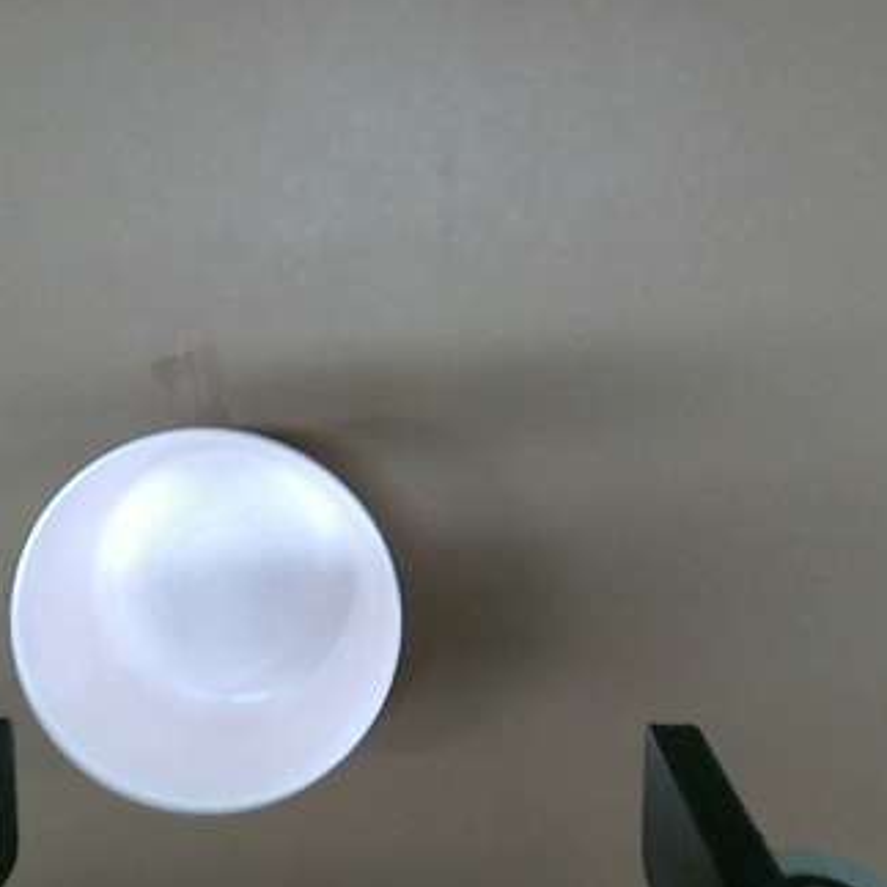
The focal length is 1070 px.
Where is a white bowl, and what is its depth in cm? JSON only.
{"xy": [207, 589], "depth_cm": 36.4}
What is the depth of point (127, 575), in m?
0.362
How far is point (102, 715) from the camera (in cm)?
34.8
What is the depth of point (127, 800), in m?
0.370
